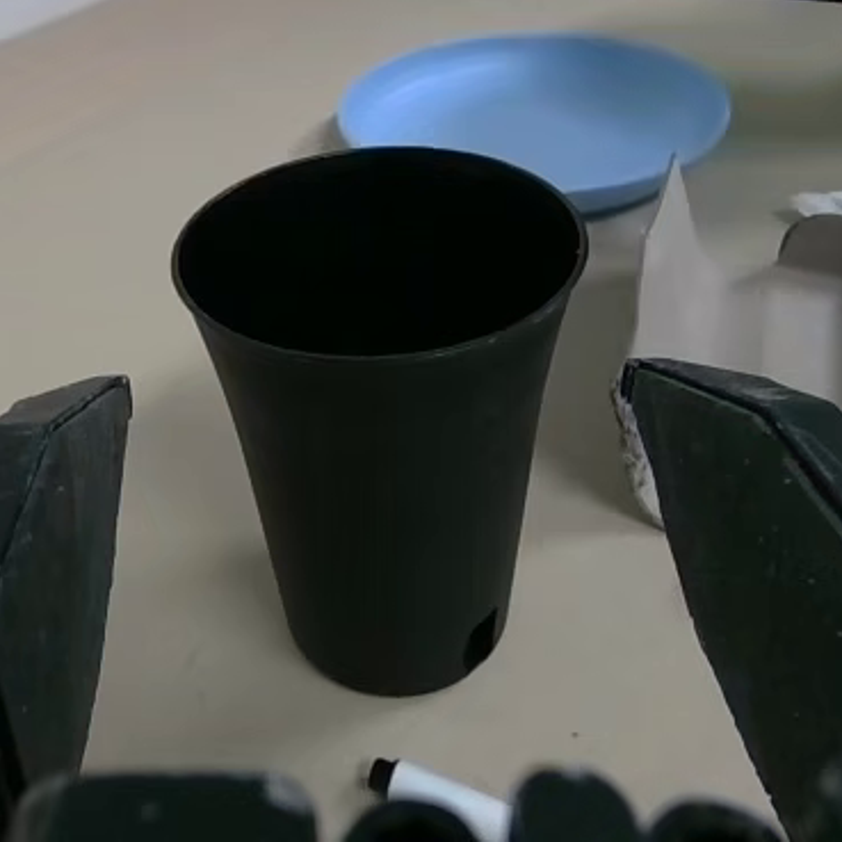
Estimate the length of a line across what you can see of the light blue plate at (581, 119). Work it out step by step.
True span ≈ 17.0 cm
Endpoints: (389, 63), (705, 155)
Apparent span = √((705 − 389)² + (155 − 63)²) = 329 px
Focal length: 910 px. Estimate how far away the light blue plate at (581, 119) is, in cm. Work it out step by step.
Depth = focal length × true span ÷ apparent span = 910 × 17.0 ÷ 329 = 47.0 cm
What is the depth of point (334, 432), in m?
0.164
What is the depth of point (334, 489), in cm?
17.4
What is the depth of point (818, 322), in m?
0.305
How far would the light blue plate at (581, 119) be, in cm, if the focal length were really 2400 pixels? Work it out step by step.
Depth = focal length × true span ÷ apparent span = 2400 × 17.0 ÷ 329 = 124.0 cm
